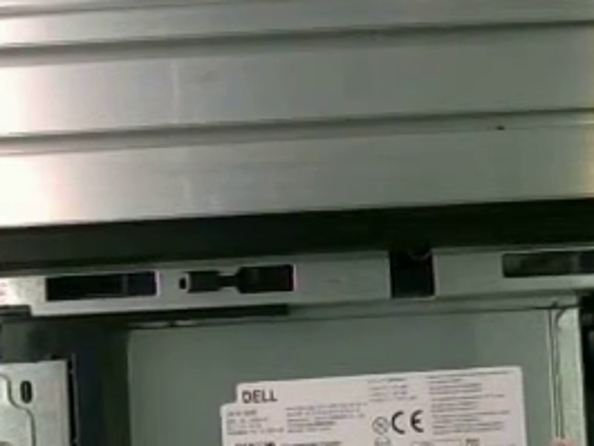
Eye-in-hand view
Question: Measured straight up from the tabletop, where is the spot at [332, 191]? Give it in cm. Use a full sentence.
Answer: Relative to the tabletop, the height of the spot at [332, 191] is 0.0 cm.

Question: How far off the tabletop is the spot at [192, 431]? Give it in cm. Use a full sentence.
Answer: The spot at [192, 431] is 15.5 cm above the tabletop.

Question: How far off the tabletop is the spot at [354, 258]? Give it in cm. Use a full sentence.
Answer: The spot at [354, 258] is 16.6 cm above the tabletop.

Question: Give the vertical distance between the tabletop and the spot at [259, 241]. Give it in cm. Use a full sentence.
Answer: The spot at [259, 241] is 16.7 cm above the tabletop.

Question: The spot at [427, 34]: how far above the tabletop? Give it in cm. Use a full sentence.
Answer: Measured up from the tabletop, the spot at [427, 34] is at 0.0 cm.

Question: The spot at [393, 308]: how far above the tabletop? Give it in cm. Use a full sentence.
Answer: Relative to the tabletop, the height of the spot at [393, 308] is 15.7 cm.

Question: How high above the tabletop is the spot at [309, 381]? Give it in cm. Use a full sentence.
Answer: Relative to the tabletop, the height of the spot at [309, 381] is 15.5 cm.

